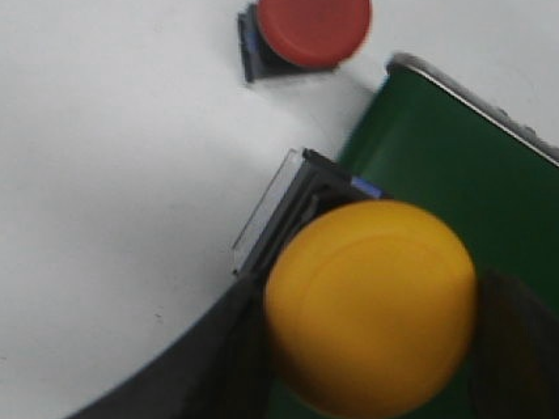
> If the yellow button located at 371,288 were slid straight up to the top edge of the photo, would it still be in the right half?
Yes
> Looking from the bottom of the picture upward, is the yellow button located at 371,288 seen later than the red button located at 313,7?
No
> Which side of the frame should the arm head for if it wants to avoid the yellow button located at 371,288: right or left?
Left
> A scanner reads this picture one horizontal line at a time, beginning with the top line. Which of the yellow button located at 371,288 or the red button located at 313,7 does it reach first?
The red button
